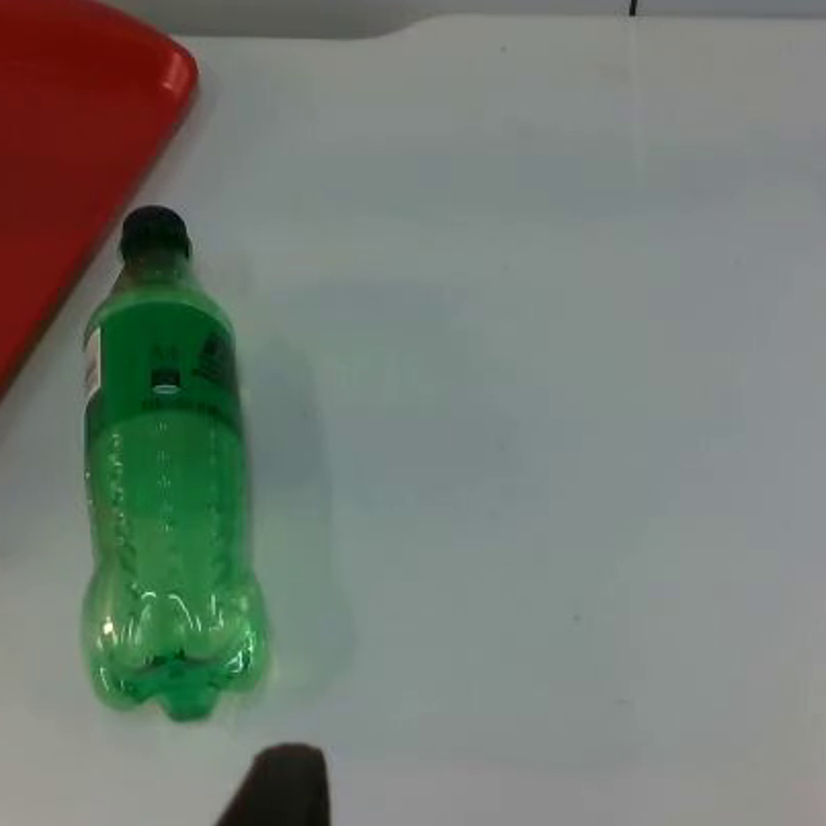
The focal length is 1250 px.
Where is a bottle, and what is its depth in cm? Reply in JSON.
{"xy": [173, 624], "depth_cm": 41.8}
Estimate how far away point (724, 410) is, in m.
0.52
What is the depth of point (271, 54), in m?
0.71
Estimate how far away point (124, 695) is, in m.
0.42
